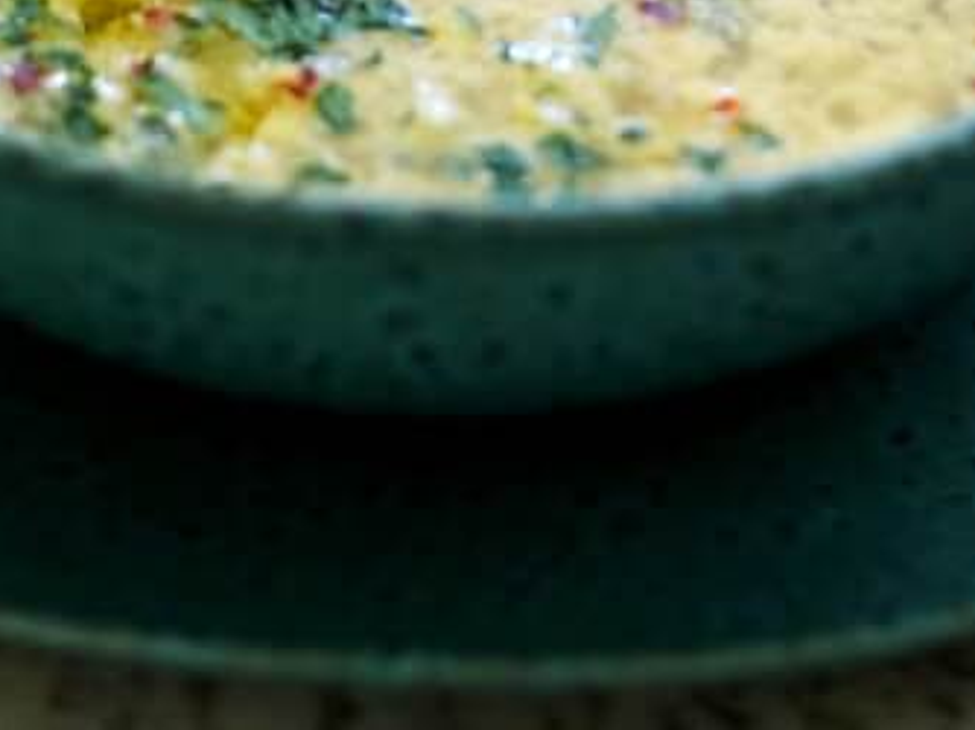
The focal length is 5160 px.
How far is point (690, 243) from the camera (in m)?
0.473
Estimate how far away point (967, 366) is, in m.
0.521
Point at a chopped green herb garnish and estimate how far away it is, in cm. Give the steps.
Location: (293, 10)
Edge pixels: (199, 1), (413, 18)
Size in pixels = sqrt((413 - 199)^2 + (18 - 1)^2) = 215 px
True size: about 2.2 cm
Distance = focal length * true size / size in pixels = 5160 * 2.2 / 215 = 52.8 cm
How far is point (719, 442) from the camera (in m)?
0.510
